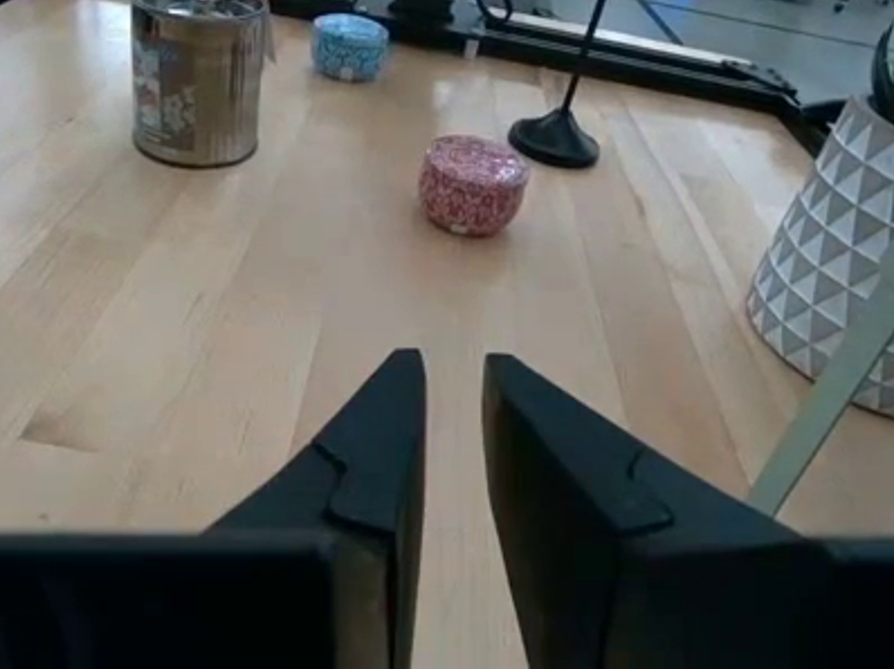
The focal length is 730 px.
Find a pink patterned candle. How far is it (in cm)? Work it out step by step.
Position in the image: (477, 171)
Opposite edges: (421, 173), (521, 198)
Apparent span = √((521 − 421)² + (198 − 173)²) = 103 px
Physical span ≈ 5.9 cm
Depth = focal length × physical span ÷ apparent span = 730 × 5.9 ÷ 103 = 41.8 cm
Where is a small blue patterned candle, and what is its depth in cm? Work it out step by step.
Position in the image: (353, 39)
Opposite edges: (313, 47), (387, 47)
Apparent span = 387 − 313 = 74 px
Physical span ≈ 5.9 cm
Depth = focal length × physical span ÷ apparent span = 730 × 5.9 ÷ 74 = 58.2 cm
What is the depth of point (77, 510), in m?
0.240
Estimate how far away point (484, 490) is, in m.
0.278
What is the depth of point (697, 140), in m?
0.624
